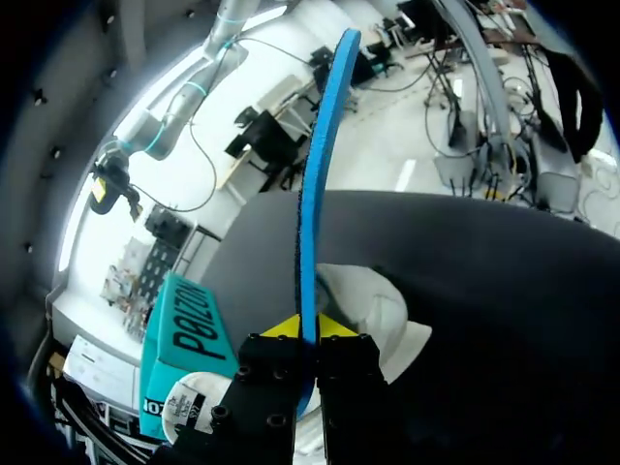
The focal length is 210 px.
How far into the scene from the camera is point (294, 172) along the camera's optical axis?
2460 mm

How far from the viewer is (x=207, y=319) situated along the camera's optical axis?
409mm

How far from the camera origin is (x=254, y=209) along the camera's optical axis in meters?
0.69

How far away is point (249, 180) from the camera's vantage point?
9.593 feet

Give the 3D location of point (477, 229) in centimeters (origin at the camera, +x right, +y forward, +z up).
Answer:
(17.5, 16.4, 1.0)

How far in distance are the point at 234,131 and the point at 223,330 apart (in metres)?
3.01

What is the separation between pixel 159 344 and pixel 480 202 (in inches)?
18.86

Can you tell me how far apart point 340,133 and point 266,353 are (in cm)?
287.2

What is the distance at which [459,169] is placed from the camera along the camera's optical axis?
71.1cm

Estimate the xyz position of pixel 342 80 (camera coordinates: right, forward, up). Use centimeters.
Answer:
(1.2, 6.3, 6.2)

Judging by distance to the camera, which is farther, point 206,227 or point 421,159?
point 206,227

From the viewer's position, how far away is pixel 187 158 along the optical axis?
2.32m

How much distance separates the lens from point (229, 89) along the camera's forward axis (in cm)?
239.7

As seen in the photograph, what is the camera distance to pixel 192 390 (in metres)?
0.10

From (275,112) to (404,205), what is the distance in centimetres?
306.0

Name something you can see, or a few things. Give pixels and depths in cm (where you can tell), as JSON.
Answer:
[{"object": "insole", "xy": [313, 183], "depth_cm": 7.5}, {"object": "shoe", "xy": [386, 312]}]

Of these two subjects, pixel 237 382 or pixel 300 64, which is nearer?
pixel 237 382

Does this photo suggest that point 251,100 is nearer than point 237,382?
No
